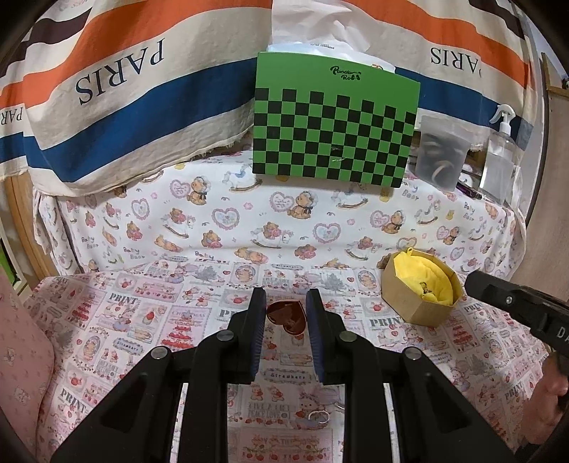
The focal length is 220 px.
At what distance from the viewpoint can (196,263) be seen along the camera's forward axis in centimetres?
30.5

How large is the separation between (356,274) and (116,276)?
1.185 ft

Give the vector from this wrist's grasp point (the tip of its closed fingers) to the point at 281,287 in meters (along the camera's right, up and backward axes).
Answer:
(-0.002, -0.028, -0.143)

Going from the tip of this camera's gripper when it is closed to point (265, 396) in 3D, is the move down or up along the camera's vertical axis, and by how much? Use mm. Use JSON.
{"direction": "down", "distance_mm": 101}

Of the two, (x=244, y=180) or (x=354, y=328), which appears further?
(x=244, y=180)

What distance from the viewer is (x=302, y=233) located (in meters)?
0.283

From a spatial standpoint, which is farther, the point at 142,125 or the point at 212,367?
the point at 142,125

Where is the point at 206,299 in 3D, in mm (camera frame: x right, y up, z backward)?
(-92, -73, -243)

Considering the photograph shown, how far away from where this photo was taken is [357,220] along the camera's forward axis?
0.273 metres

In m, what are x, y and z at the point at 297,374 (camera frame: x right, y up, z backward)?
(0.013, -0.126, -0.174)

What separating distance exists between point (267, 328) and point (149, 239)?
8.71 inches

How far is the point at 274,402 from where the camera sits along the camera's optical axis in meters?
0.147

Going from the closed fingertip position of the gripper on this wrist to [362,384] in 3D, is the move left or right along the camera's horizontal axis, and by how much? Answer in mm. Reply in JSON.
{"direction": "right", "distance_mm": 25}

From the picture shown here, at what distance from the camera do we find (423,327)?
21.8 cm

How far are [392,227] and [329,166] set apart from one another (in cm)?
13.4

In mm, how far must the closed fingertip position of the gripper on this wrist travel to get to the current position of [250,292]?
142

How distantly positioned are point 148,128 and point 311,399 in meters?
0.326

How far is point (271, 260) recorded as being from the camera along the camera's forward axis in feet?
1.029

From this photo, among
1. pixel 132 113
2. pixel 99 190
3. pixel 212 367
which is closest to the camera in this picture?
pixel 212 367

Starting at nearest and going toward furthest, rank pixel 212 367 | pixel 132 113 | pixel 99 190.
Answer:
pixel 212 367
pixel 132 113
pixel 99 190

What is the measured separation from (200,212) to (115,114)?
17.6cm

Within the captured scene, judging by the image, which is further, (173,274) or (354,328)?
(173,274)

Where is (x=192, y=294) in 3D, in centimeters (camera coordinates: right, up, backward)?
(-11.3, -7.0, -24.9)

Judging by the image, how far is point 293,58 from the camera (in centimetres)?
15.2

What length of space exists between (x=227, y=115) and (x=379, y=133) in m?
0.182

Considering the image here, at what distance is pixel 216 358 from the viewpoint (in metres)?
0.066

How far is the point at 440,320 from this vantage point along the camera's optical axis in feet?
0.689
